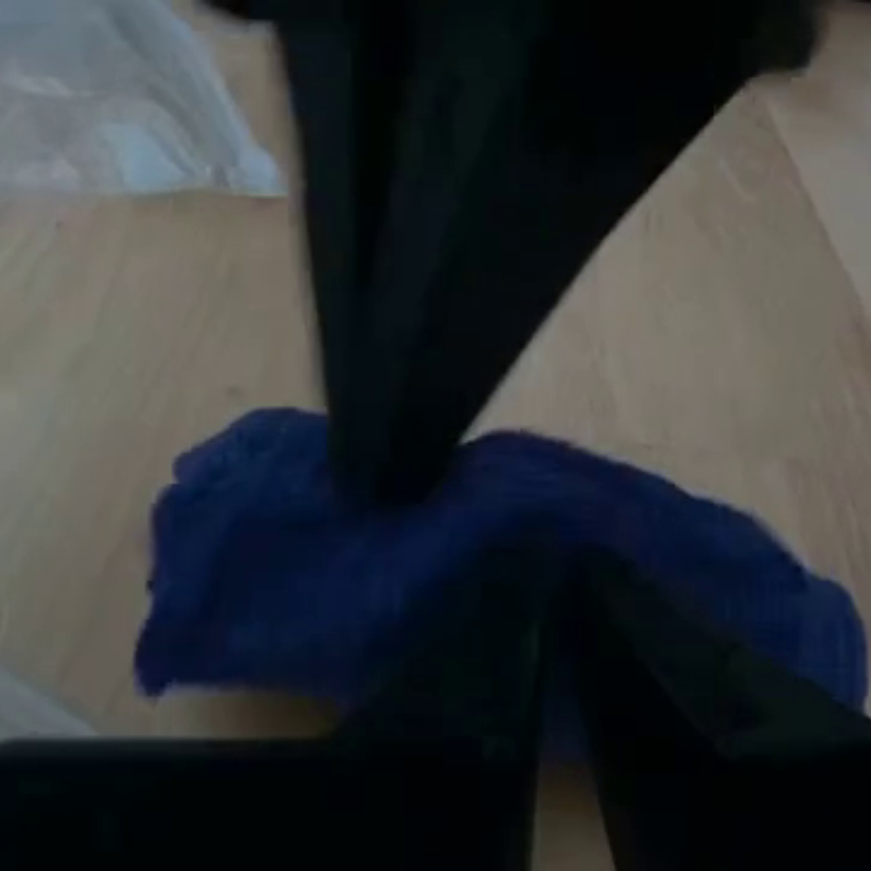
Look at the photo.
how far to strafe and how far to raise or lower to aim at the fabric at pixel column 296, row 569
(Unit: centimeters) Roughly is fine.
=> Aligning the claw with the fabric at pixel column 296, row 569 in the end effector's frame takes 4 cm to the left and 0 cm up.
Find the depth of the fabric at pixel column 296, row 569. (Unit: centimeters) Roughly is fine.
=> The fabric at pixel column 296, row 569 appears at a camera distance of 11 cm.
